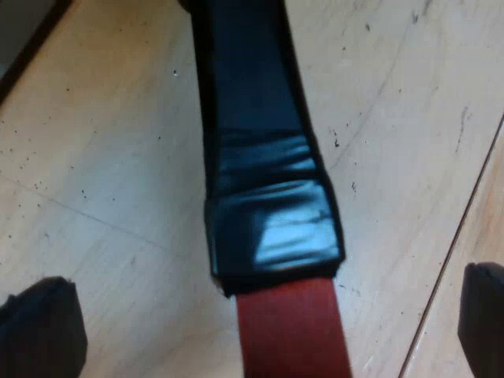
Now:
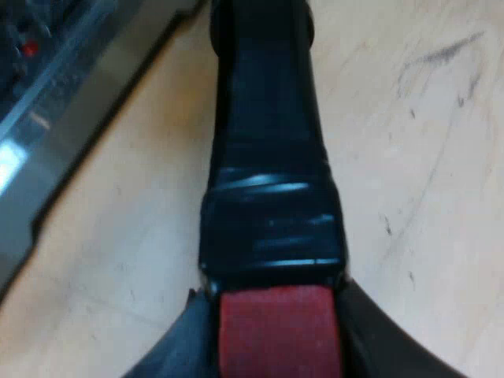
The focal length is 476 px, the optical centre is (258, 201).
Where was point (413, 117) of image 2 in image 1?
[368, 31]
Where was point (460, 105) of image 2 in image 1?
[414, 22]
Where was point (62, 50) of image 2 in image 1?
out of view
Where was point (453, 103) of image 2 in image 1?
[408, 20]
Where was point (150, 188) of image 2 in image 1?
[97, 91]
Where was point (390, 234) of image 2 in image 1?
[338, 147]
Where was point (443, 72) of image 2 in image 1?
out of view
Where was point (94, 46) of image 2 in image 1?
out of view
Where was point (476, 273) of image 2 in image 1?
[413, 185]
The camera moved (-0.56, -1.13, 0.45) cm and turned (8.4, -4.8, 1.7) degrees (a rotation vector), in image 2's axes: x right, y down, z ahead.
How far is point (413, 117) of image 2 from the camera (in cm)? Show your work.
Match in image 1: (368, 31)
Lens distortion: small
With the camera's turn undone = (368, 31) rotated by (-8.4, 4.8, -1.7) degrees = (401, 100)
Parallax in y = 100 - 117 = -17 px
Pixels from centre = 100 - 201 = -101 px
Depth = (focal length * move down - pixels from centre * move ahead) / parallax = (476 * (-1.13) - (-101) * 0.45) / (-17) = (-537.88 - (-45.45)) / (-17) = -492.43 / (-17) = 29.0 cm
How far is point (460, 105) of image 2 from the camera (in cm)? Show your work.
Match in image 1: (414, 22)
Lens distortion: small
With the camera's turn undone = (414, 22) rotated by (-8.4, 4.8, -1.7) degrees = (447, 89)
Parallax in y = 89 - 105 = -16 px
Pixels from centre = 89 - 201 = -112 px
Depth = (focal length * move down - pixels from centre * move ahead) / parallax = (476 * (-1.13) - (-112) * 0.45) / (-16) = (-537.88 - (-50.4)) / (-16) = -487.48 / (-16) = 30.5 cm
